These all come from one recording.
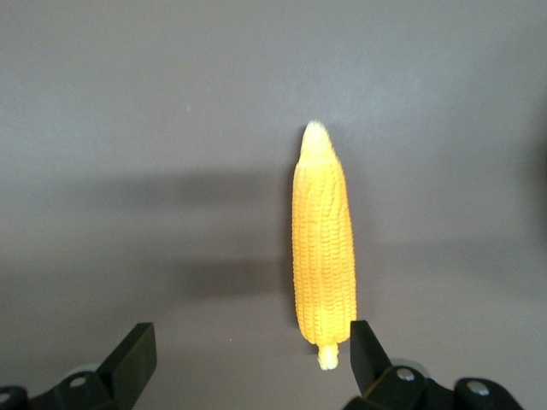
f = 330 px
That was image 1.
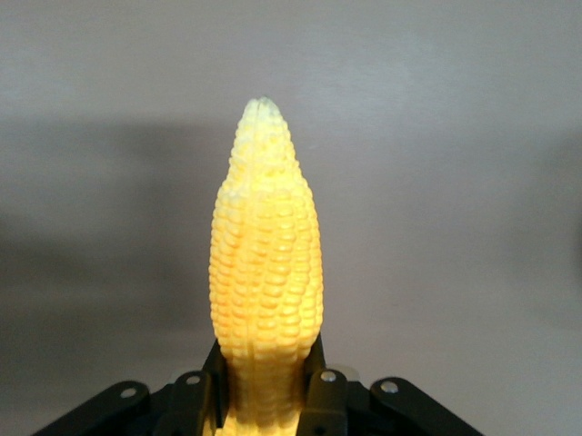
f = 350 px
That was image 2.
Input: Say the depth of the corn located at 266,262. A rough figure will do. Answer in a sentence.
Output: It's 11 cm away.
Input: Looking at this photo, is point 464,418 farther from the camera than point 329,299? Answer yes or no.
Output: yes
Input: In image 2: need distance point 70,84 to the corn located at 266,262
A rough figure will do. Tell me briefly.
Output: Roughly 26 cm.
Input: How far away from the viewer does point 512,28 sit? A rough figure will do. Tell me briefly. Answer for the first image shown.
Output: Somewhere near 26 cm.
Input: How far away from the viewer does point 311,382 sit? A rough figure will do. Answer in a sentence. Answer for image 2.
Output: Point 311,382 sits about 11 cm away.
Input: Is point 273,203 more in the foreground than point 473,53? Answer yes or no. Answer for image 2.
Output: yes
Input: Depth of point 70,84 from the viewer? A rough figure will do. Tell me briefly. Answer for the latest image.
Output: Depth: 28 cm.
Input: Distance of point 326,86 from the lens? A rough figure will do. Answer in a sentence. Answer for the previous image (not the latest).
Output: Point 326,86 sits about 27 cm away.
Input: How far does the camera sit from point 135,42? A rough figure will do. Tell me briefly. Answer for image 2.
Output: Roughly 27 cm.
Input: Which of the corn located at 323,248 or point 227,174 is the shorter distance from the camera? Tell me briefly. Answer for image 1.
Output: Closer: the corn located at 323,248
